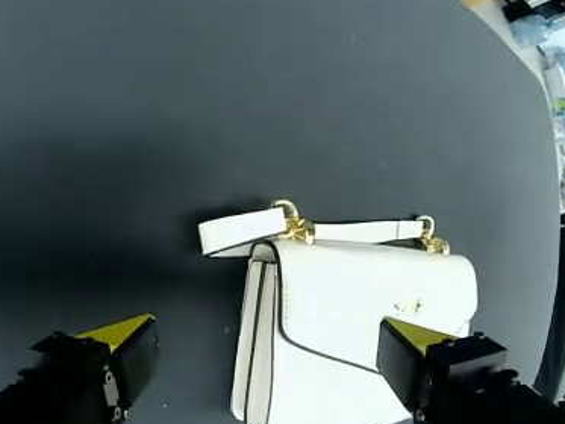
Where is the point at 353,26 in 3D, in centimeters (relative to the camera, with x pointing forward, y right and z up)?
(27.6, 7.3, 18.4)

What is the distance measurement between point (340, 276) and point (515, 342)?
444 millimetres

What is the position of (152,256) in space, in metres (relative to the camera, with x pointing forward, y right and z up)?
(0.192, -0.083, -0.029)

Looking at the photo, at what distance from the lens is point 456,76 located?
34.7 cm

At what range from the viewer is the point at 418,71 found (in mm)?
311

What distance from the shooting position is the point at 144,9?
193 mm

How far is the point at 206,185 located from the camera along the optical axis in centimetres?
21.0

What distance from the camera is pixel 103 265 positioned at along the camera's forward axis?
0.18m

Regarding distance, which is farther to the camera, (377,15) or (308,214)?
(377,15)

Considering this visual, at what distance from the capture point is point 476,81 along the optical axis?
370 mm

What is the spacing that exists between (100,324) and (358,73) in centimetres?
29.2

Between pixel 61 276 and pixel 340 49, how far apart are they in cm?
29.0

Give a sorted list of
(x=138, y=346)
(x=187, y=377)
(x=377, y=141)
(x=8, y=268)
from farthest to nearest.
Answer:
(x=377, y=141), (x=187, y=377), (x=8, y=268), (x=138, y=346)

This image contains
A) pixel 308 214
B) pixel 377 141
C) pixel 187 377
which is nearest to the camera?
pixel 187 377

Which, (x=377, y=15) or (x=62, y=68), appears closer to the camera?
(x=62, y=68)

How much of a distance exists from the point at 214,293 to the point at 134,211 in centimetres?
7.6

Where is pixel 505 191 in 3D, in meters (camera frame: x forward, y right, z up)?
(0.380, 0.320, 0.029)

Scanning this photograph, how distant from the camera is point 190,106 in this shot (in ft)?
0.68

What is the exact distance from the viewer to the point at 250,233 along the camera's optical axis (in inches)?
7.52

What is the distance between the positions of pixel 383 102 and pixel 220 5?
0.564 feet

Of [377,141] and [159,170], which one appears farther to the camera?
[377,141]

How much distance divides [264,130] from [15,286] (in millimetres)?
208

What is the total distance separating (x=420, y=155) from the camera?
29.8 centimetres
